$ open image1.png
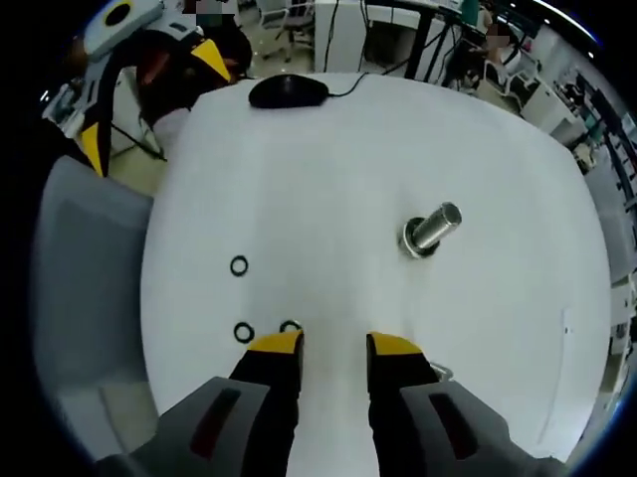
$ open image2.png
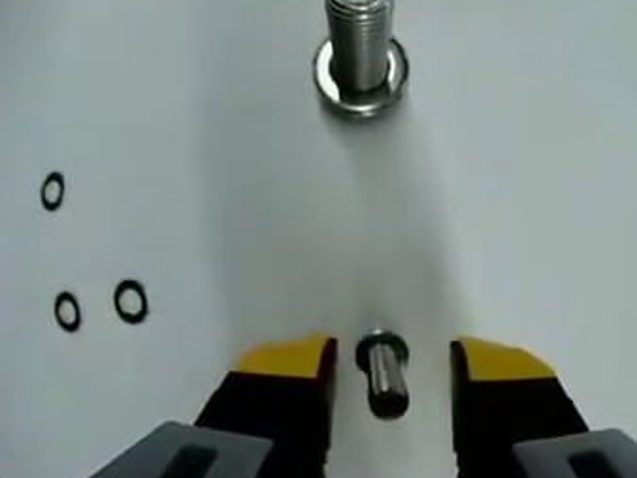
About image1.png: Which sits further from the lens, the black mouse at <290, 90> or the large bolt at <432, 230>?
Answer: the black mouse
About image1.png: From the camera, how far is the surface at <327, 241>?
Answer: about 17.9 cm
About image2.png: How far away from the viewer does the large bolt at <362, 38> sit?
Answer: about 10.3 cm
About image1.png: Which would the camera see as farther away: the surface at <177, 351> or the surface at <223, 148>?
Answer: the surface at <223, 148>
